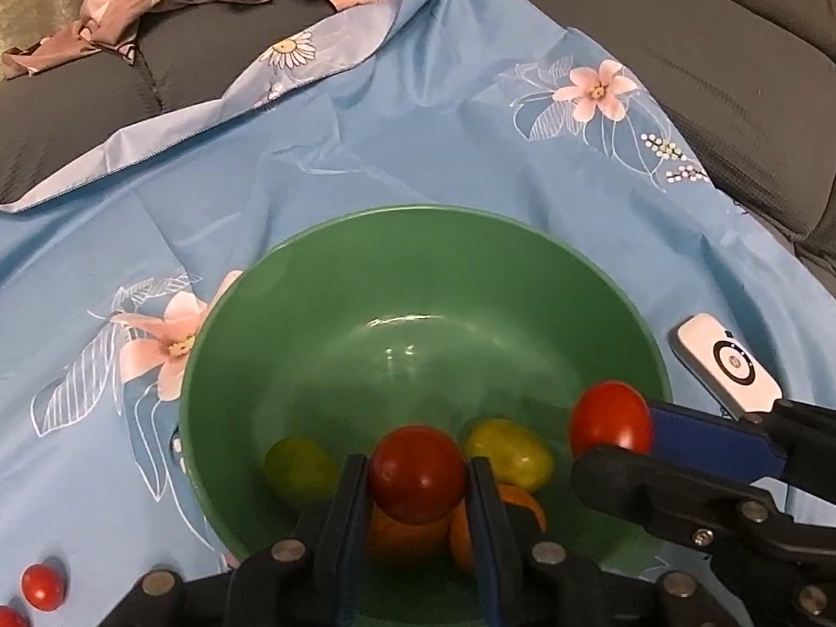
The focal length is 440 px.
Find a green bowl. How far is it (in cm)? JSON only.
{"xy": [443, 317], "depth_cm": 26.5}
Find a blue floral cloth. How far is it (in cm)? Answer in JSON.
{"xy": [396, 106], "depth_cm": 48.8}
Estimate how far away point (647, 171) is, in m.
0.427
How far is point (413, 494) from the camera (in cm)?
10.4
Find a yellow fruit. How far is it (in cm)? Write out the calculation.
Pixel: (518, 458)
Edges: (475, 425), (547, 482)
Size in the image = sqrt((547 - 475)^2 + (482 - 425)^2) = 92 px
Real size ≈ 4.4 cm
Distance = focal length * real size / size in the image = 440 * 4.4 / 92 = 21.0 cm
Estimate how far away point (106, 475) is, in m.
0.205
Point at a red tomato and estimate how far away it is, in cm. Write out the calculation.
Pixel: (416, 465)
Edges: (416, 425), (416, 525)
Size in the image = 525 - 425 = 100 px
Real size ≈ 2.6 cm
Distance = focal length * real size / size in the image = 440 * 2.6 / 100 = 11.4 cm
